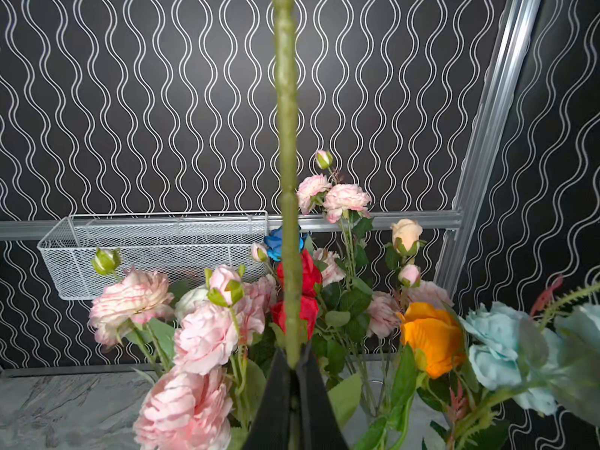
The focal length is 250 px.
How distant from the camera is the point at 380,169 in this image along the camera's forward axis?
1.791ft

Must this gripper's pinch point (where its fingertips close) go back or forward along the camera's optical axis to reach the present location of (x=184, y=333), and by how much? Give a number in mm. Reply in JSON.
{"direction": "forward", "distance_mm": 103}

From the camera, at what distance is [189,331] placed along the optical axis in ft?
0.652

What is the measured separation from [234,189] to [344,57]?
0.324 meters

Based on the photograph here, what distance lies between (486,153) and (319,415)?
601 millimetres

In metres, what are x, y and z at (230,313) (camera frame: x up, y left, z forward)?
(-0.068, 0.058, 0.206)

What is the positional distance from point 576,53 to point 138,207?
2.586 ft

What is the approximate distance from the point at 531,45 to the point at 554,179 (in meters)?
0.218

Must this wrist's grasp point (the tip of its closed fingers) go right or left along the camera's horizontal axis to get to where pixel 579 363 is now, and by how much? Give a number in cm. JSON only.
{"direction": "right", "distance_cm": 16.8}

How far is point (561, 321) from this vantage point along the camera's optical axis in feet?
0.579

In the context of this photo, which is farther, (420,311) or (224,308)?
(420,311)

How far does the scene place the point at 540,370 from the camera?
0.175 metres

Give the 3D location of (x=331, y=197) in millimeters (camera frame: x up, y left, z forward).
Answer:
(42, -49, 404)

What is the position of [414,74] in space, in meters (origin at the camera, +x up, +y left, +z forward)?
(0.267, -0.217, 0.476)

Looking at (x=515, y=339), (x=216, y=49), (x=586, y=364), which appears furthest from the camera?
(x=216, y=49)

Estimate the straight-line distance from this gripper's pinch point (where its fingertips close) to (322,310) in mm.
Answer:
253

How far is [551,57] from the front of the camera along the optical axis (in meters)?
0.391

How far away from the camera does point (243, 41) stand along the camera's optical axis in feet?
1.449

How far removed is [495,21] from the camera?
17.59 inches

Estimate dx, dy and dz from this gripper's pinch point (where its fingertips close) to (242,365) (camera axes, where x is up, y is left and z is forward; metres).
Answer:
(-0.060, 0.044, 0.113)

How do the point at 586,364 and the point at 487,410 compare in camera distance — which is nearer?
the point at 586,364

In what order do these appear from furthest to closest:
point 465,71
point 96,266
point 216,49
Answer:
point 465,71 > point 216,49 > point 96,266

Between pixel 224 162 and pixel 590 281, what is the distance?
607mm

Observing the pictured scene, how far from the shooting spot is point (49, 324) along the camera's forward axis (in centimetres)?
64.2

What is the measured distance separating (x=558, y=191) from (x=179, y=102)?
65.2 centimetres

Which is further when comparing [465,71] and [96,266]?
[465,71]

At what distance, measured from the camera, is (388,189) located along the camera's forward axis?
564 millimetres
